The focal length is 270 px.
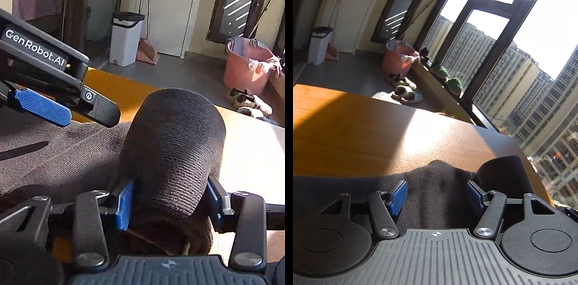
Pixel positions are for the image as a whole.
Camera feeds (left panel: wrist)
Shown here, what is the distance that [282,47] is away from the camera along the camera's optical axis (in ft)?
7.078

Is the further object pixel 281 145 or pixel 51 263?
pixel 281 145

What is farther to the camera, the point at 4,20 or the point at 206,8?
the point at 206,8

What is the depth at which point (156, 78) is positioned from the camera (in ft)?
6.583

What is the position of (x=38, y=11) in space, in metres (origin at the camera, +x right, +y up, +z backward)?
(-0.902, 1.066, -1.952)

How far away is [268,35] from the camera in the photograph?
2.232 metres

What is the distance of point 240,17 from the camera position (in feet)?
7.331

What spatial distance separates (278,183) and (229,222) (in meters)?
0.215

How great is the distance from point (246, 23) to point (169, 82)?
107.8 cm

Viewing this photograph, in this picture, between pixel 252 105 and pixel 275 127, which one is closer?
pixel 275 127

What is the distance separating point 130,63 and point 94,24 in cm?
49.9

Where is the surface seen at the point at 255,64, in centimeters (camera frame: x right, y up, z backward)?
(79.3, 54.5, -172.5)

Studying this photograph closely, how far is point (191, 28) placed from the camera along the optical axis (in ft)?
7.734

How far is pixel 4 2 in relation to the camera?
2.364 feet

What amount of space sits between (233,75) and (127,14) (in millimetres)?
953

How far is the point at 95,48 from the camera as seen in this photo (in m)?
2.220

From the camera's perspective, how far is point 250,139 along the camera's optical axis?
346 mm

